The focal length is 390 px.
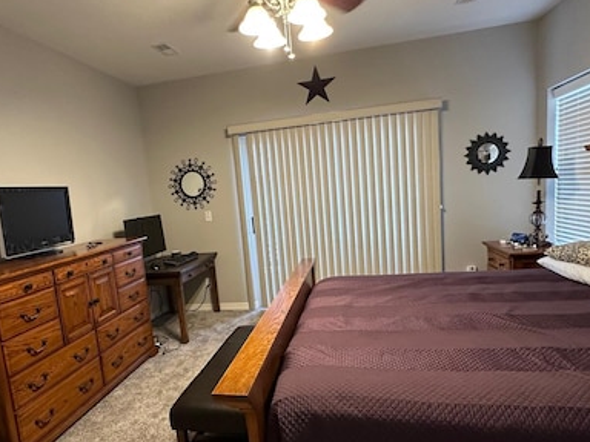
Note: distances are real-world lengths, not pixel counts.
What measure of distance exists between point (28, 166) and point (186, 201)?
188 centimetres

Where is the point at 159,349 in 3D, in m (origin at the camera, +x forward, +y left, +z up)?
(3.44, 1.27, -1.19)

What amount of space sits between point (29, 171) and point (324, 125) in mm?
2794

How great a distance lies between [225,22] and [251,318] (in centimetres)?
283

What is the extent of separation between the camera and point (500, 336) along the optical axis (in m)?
1.67

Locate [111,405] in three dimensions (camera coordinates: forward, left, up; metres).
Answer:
(2.54, 1.29, -1.29)

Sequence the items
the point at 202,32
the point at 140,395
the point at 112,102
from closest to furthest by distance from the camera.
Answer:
1. the point at 140,395
2. the point at 202,32
3. the point at 112,102

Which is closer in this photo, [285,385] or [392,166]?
[285,385]

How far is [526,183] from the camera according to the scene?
161 inches

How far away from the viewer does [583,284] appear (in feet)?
7.58

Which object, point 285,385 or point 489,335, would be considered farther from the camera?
point 489,335

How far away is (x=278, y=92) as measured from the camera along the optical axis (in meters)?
4.31

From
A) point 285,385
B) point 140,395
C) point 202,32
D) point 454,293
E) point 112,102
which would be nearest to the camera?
point 285,385

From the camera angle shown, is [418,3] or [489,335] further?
[418,3]

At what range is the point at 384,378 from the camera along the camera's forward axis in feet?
4.38

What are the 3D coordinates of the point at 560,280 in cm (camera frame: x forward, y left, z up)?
(243, -152, -36)

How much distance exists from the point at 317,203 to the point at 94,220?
2293mm

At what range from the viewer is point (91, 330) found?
8.36 ft

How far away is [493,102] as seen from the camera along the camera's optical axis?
4.06m

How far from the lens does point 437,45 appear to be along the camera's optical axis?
406 centimetres

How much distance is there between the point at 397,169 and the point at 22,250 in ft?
11.2

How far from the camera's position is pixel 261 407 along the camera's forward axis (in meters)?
1.31

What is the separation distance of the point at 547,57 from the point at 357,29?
1704 millimetres
